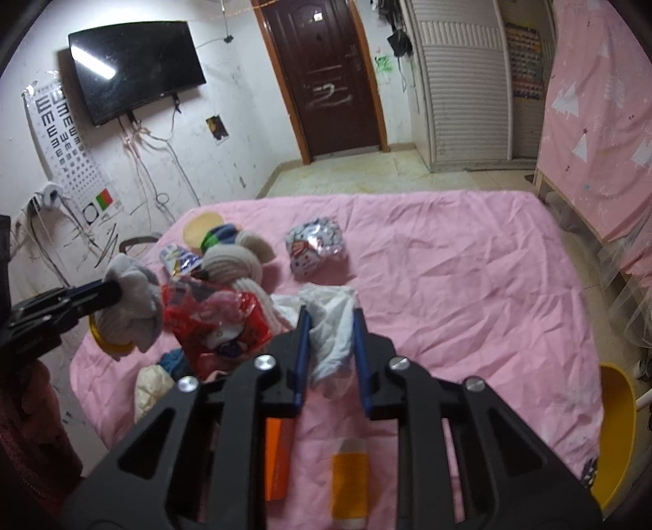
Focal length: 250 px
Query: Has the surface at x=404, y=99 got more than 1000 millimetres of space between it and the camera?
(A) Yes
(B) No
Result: A
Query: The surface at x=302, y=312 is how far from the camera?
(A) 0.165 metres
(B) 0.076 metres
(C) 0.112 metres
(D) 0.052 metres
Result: C
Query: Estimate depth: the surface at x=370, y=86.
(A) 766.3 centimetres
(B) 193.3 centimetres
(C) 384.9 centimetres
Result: B
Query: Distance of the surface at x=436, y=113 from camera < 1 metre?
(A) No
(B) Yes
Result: A
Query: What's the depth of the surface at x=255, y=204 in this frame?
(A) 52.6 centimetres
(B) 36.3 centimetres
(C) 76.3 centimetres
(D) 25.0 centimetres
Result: B
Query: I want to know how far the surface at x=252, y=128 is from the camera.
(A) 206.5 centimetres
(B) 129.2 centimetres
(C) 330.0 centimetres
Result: A
